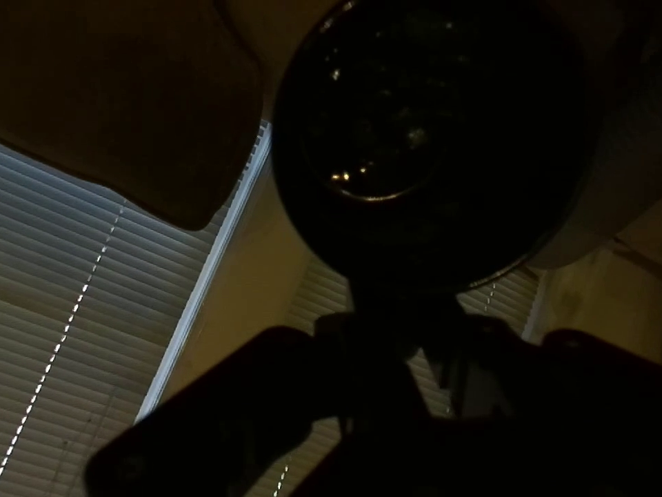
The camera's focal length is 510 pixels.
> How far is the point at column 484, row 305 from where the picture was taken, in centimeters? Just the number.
118.1
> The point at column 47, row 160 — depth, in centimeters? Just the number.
58.3
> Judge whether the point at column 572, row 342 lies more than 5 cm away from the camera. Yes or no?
yes
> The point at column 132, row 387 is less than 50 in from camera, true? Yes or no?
yes
